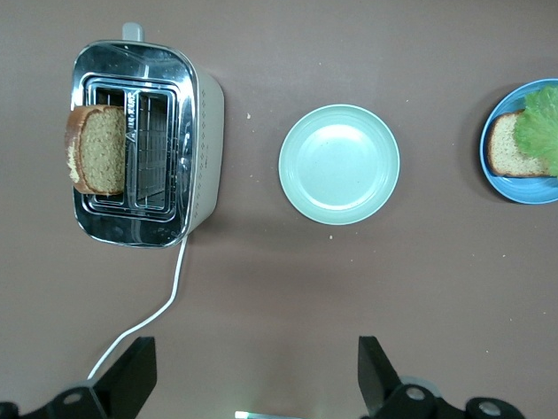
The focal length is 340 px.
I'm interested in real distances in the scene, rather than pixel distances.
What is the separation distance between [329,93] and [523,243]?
17.14 inches

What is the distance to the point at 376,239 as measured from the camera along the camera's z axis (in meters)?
0.613

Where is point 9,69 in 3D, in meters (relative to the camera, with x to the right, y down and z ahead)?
(-0.456, -0.237, 0.581)

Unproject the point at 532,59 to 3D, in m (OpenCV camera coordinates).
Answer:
(0.406, -0.240, 0.546)

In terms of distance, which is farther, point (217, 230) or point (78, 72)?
point (217, 230)

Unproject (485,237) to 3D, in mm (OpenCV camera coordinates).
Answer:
(368, 50, 604)

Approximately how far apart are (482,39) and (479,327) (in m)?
0.505

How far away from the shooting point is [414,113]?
0.569m

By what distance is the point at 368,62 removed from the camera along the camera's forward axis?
55.7 cm

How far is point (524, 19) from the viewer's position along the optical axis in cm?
53.6

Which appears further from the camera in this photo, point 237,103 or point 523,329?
point 523,329

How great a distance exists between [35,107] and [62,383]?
0.545 meters

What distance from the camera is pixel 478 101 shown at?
561 mm

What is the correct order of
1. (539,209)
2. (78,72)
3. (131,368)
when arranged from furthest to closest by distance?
(539,209) > (78,72) > (131,368)

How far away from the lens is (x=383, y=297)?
63.4 cm

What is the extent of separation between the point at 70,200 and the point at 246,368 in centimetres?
46.0

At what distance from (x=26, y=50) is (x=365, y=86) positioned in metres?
0.568

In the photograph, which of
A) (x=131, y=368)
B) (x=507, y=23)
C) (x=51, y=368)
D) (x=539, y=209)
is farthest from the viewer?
(x=51, y=368)

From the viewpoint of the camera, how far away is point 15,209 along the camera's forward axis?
0.628 metres

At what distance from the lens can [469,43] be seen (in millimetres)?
545

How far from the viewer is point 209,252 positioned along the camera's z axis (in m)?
0.630

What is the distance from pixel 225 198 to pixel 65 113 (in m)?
0.311
